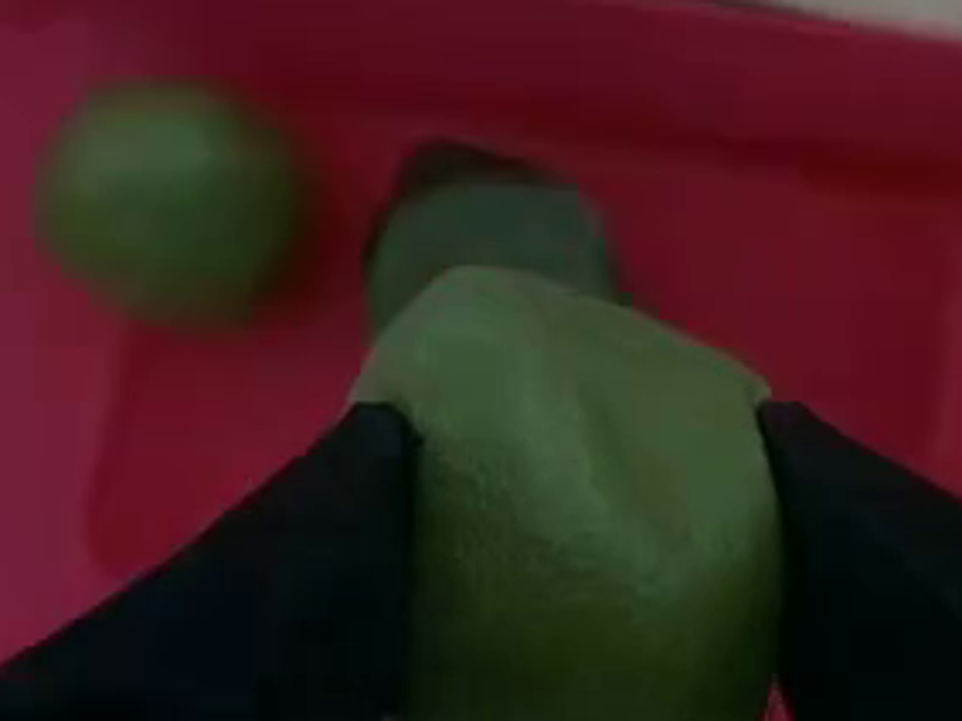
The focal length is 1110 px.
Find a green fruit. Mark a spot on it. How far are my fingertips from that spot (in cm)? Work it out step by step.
Where the fingertips would meet: pixel (588, 447), depth ≈ 10.9 cm
Green fruit: pixel (171, 195), depth ≈ 17.6 cm
Forward = object depth - fingertip depth = 17.6 - 10.9 = 6.7 cm
Right of the fingertips ≈ -6.0 cm
Down from the fingertips ≈ -2.9 cm
Straight-line distance = √(forward² + right² + down²) = √(6.7² + (-6.0)² + (-2.9)²) = 9.4 cm
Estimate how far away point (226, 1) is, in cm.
18.2
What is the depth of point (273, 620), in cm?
6.5
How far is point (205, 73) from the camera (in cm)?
20.1
